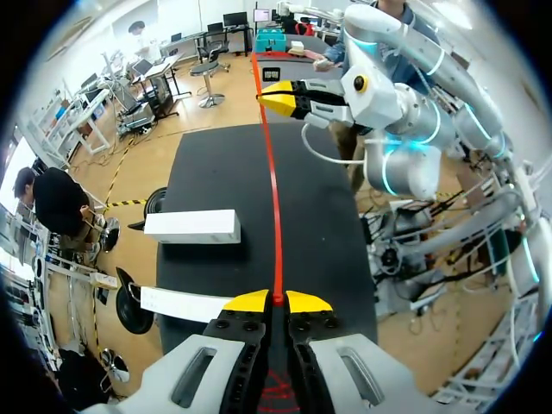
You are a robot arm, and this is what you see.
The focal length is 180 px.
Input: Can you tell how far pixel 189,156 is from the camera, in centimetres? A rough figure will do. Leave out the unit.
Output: 67
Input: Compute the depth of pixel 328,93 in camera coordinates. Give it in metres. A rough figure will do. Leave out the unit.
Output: 0.22
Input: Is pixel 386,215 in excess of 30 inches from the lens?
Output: Yep
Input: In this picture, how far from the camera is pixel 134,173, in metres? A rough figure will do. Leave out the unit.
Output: 1.55
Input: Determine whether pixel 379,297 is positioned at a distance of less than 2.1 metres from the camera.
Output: Yep
